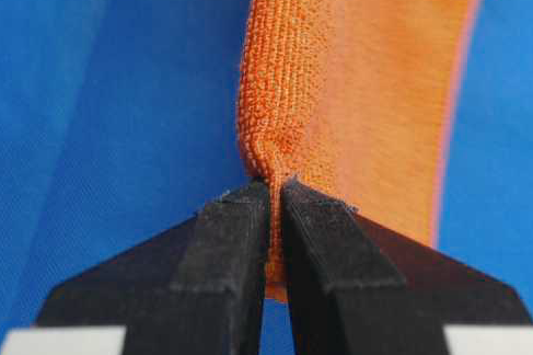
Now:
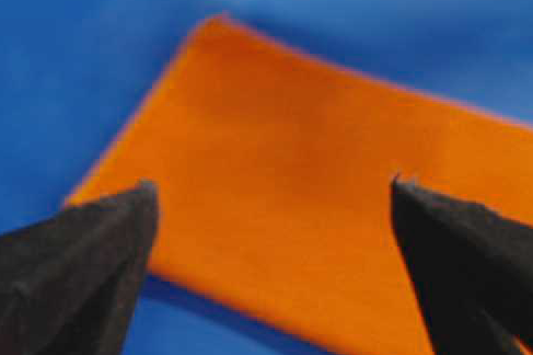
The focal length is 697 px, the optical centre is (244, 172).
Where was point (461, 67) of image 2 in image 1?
out of view
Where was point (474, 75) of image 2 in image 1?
out of view
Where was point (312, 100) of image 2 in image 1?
out of view
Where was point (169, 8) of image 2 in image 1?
out of view
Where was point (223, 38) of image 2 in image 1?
out of view
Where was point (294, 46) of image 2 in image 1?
out of view
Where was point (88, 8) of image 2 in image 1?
out of view
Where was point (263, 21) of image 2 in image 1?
out of view
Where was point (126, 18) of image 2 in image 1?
out of view
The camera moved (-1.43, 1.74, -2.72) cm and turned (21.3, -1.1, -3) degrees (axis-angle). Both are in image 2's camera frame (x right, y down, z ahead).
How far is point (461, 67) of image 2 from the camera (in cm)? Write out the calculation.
Match in image 1: out of view, so can't triangulate
Depth by eye ~ 38.9 cm
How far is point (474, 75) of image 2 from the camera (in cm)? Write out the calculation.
Match in image 1: out of view, so can't triangulate
Depth by eye ~ 38.6 cm
